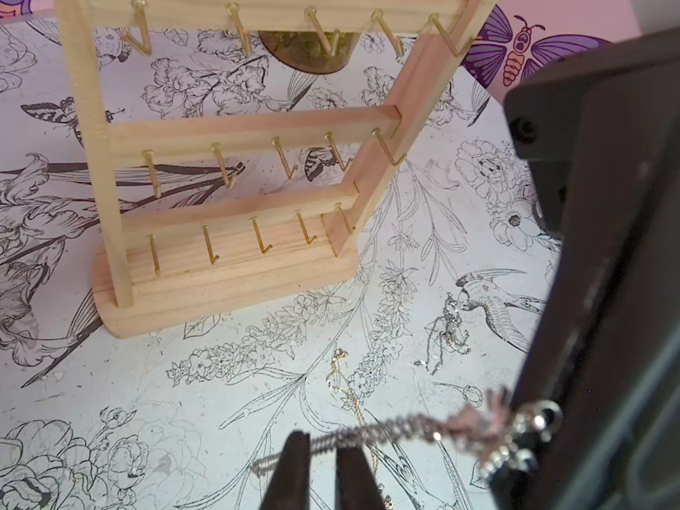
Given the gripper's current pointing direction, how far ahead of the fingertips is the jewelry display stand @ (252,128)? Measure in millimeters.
It's 201 millimeters.
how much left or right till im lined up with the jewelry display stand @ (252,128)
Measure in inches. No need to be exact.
It comes to 2 inches to the left.
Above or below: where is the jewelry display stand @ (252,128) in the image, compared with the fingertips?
The jewelry display stand @ (252,128) appears above the fingertips in the image.
